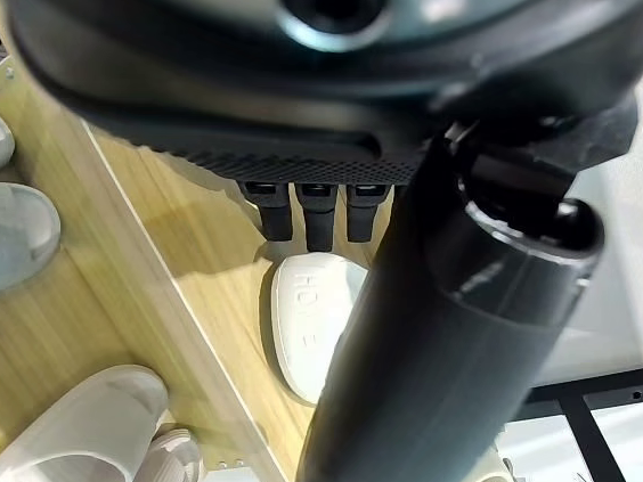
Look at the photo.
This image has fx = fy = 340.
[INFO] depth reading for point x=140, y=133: 2.5 in.
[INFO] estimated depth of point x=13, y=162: 14.5 in.
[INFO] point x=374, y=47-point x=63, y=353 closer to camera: Point x=374, y=47.
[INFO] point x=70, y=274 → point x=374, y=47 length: 17.2 in.
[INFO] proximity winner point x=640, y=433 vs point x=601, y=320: Point x=601, y=320.
